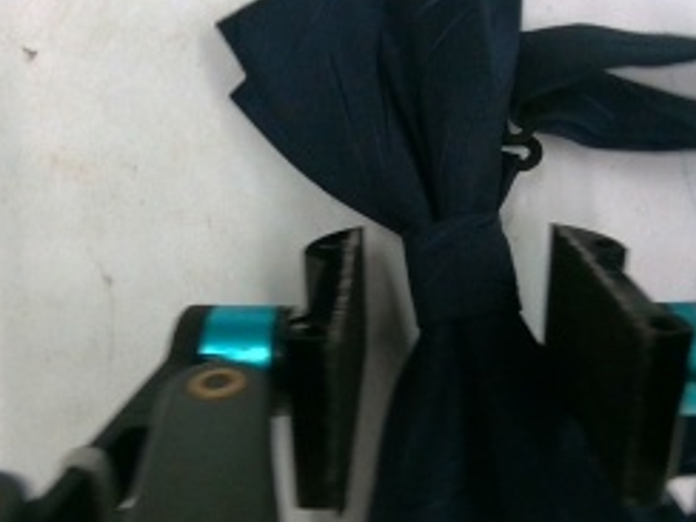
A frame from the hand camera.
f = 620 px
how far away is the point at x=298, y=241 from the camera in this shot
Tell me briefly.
11.3 centimetres or so.
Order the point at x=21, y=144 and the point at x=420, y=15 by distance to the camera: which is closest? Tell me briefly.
The point at x=420, y=15 is closest.
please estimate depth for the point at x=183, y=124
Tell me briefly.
Roughly 11.3 centimetres.
